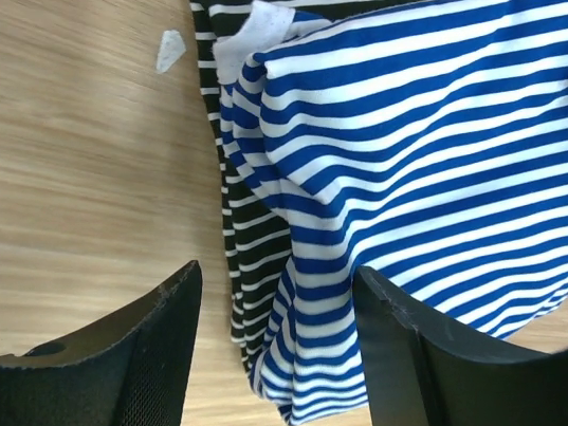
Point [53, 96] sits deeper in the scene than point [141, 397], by 60 mm.
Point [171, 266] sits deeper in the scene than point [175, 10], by 26 mm.
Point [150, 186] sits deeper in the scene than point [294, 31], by 37 mm.
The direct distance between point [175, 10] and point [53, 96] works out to 53 mm.
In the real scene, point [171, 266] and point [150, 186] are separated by 37 mm, point to point.
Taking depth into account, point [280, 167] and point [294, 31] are 43 mm apart.
